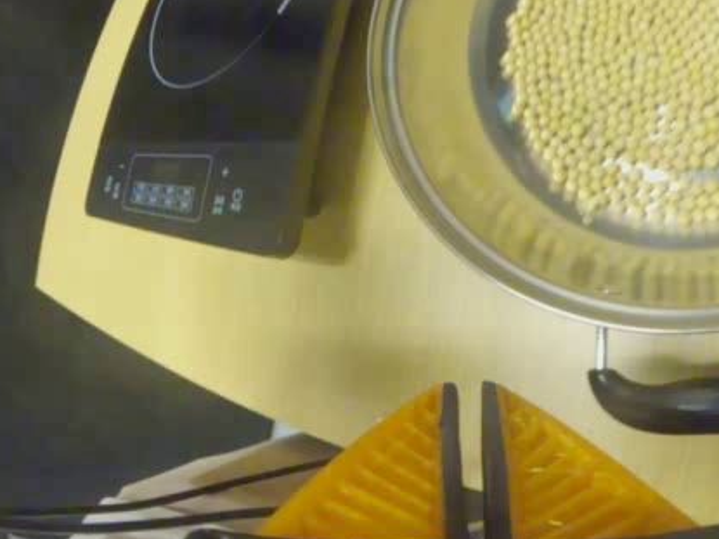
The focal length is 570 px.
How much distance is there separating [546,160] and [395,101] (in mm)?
77

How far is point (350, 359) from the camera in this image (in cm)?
31.9

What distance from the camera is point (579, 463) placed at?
0.338 ft

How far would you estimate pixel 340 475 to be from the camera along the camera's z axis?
0.11m

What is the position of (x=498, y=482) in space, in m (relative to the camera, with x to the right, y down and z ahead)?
(0.025, 0.050, 0.102)

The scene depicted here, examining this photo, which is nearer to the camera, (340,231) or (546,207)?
(546,207)

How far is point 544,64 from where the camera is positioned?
0.24 m

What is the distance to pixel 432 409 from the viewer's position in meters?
0.13

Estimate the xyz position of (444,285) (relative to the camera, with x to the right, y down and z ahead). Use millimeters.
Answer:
(44, 10, 286)

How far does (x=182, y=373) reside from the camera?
0.42m

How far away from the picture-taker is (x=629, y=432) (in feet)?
0.73

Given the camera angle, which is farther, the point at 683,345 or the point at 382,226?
the point at 382,226

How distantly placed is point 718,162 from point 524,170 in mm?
90

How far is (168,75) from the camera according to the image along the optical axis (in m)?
0.38

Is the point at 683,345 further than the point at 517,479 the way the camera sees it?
Yes

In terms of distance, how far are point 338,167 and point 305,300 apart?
0.315 ft

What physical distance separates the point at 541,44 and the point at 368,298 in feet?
0.60
